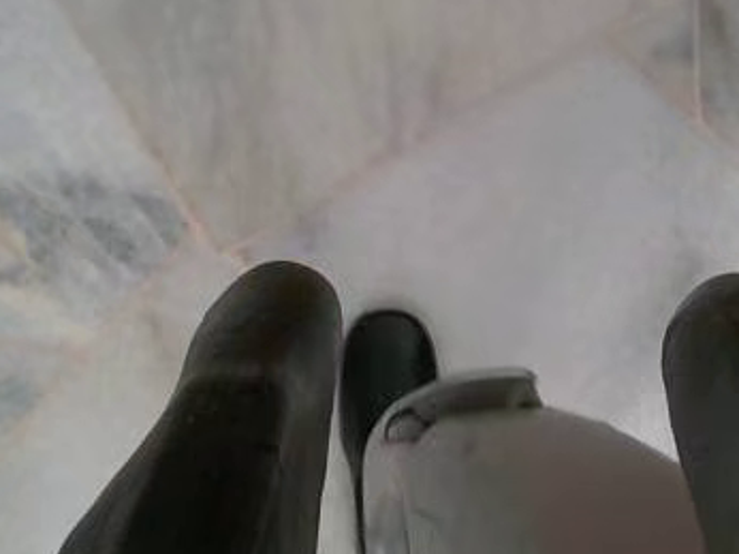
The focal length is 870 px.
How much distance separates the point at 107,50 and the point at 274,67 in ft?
0.380

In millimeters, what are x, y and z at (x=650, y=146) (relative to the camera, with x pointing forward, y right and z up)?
(619, 204, 95)

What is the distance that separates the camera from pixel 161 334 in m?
0.631

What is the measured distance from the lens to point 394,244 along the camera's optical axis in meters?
0.625

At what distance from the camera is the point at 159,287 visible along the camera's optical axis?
0.630m

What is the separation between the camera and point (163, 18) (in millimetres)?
623

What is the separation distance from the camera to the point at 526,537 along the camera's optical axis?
0.517ft

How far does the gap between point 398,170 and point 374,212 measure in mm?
35

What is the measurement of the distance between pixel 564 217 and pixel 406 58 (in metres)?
0.159

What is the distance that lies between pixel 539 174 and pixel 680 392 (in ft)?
1.764

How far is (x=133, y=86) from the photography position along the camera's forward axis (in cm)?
62.5

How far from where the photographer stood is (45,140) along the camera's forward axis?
0.629 m

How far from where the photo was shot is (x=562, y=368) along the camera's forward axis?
627 millimetres

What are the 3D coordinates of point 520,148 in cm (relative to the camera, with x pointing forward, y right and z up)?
(62.1, 10.8, 9.2)

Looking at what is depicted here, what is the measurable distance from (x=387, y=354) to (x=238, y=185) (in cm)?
15.9

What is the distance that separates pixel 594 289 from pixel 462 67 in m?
0.186

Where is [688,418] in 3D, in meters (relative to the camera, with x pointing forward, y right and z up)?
(0.094, 0.036, -0.016)

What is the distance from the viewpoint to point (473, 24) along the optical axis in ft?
2.026
